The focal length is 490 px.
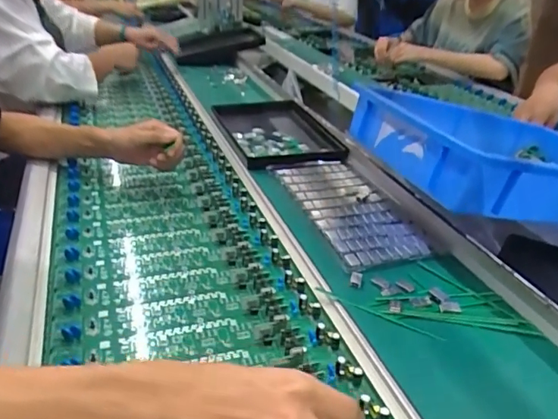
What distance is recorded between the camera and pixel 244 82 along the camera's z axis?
1.392 metres

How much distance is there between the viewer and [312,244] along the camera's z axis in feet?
2.116

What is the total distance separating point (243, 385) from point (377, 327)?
0.255 meters

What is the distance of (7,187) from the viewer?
1246mm

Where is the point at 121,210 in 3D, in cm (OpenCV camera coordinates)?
(-23.7, 0.2, 73.5)

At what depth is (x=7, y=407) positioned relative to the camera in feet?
0.976

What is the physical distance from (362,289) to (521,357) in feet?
0.581

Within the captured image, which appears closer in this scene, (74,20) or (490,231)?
(490,231)

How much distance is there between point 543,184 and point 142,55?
4.277 ft

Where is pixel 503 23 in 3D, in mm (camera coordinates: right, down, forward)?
(699, -581, 1523)

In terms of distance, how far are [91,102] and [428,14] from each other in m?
1.165

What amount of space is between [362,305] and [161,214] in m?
0.341

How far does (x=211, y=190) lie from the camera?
772 millimetres

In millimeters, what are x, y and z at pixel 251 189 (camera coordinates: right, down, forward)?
(-46, -33, 807)

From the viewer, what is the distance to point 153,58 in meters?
1.556

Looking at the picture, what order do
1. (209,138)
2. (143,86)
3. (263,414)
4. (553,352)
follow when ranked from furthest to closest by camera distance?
(143,86), (209,138), (553,352), (263,414)

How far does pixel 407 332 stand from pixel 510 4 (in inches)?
53.08

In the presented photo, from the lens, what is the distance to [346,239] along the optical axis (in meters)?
0.654

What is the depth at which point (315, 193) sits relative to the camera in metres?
0.775

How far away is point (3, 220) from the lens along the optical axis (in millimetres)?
1404

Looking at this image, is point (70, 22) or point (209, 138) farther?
point (70, 22)

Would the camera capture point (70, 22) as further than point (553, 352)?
Yes

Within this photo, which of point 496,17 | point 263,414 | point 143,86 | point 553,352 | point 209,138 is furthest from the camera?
point 496,17
